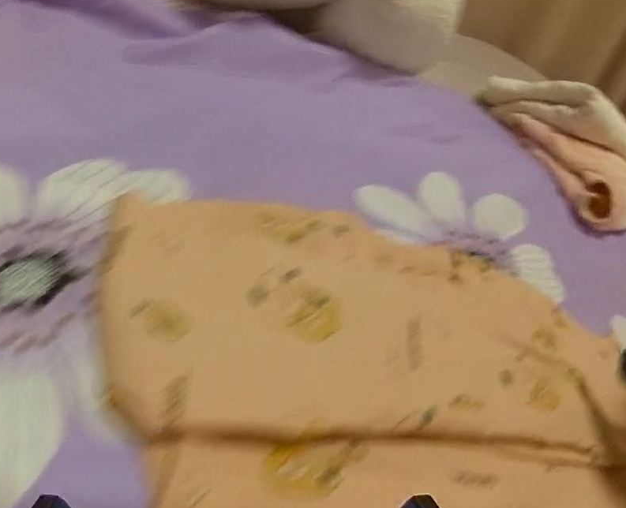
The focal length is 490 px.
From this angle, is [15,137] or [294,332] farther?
[15,137]

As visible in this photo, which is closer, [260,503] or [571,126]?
[260,503]

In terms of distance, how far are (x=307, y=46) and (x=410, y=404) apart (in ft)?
1.21

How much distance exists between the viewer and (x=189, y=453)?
0.563ft

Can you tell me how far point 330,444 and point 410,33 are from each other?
0.41 m

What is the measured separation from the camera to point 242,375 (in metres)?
0.21

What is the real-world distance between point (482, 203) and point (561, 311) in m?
0.14

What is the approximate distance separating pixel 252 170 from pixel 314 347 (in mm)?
173

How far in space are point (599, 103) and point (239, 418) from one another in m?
0.55

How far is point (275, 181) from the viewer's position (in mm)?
369

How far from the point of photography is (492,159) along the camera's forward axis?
1.721 ft

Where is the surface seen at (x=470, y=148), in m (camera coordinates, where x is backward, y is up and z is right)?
(-0.519, 0.123, 0.176)

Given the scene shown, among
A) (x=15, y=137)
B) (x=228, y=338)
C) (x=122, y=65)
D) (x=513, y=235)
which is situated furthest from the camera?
(x=513, y=235)

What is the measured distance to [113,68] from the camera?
0.39m

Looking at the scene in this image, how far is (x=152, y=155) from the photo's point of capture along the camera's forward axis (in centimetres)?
33.9

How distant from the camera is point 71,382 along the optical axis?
18.3cm

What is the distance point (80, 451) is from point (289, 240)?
0.596ft

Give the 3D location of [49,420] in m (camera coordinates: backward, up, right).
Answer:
(-0.165, -0.063, -0.105)

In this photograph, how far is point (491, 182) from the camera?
504mm

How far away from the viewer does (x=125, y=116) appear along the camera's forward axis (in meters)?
0.36

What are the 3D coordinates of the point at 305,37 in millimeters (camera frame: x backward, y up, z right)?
(-484, 233, -1)

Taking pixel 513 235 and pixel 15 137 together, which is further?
pixel 513 235

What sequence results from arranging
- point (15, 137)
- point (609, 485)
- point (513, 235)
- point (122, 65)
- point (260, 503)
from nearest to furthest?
point (260, 503) < point (609, 485) < point (15, 137) < point (122, 65) < point (513, 235)
